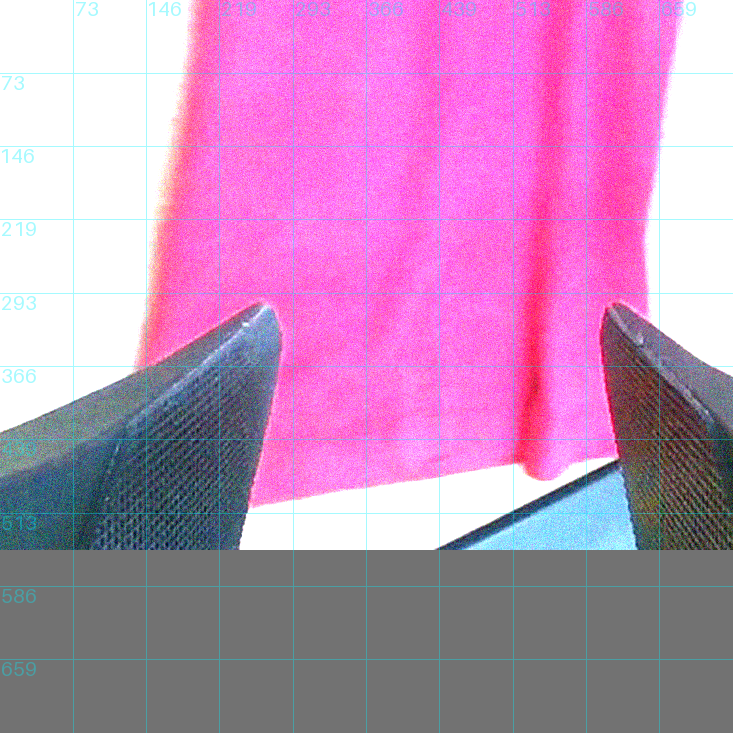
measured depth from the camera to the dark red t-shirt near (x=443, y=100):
29 cm
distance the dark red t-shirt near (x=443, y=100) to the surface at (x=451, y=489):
18 cm
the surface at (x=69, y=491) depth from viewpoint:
8 cm
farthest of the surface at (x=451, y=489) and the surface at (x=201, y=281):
the surface at (x=451, y=489)
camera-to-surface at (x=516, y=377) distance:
35 cm
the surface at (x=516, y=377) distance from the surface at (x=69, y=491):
29 cm
